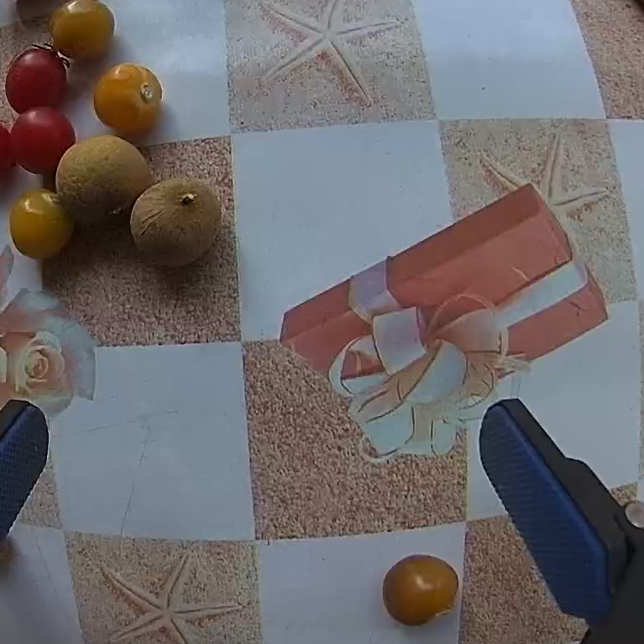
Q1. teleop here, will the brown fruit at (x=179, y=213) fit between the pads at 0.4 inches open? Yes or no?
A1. No.

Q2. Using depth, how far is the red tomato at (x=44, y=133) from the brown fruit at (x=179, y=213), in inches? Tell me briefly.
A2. About 2.2 inches apart.

